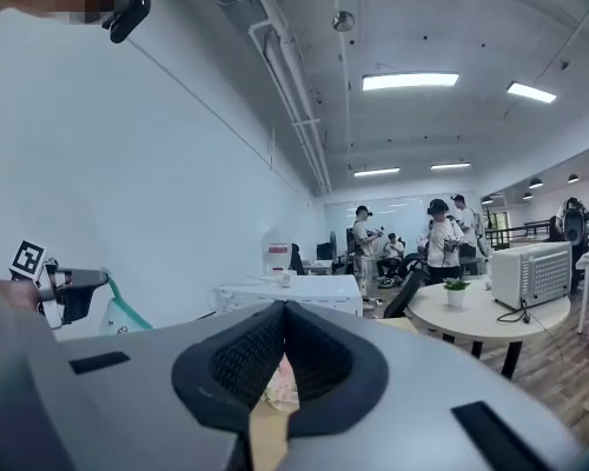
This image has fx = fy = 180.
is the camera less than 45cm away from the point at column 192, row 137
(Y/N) N
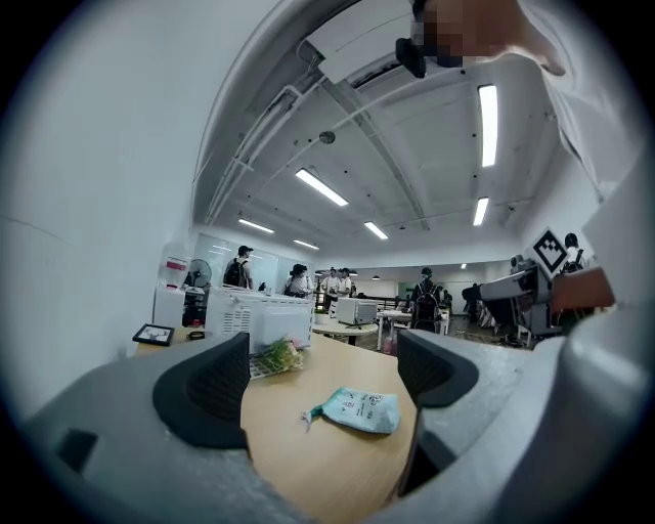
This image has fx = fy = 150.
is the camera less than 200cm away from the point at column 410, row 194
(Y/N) N
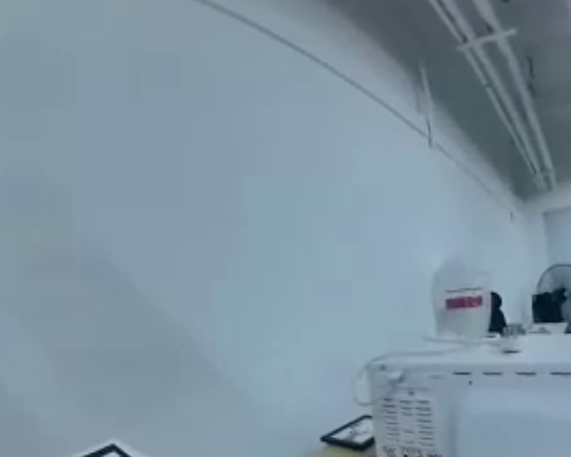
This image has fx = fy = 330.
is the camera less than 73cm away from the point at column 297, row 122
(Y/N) N
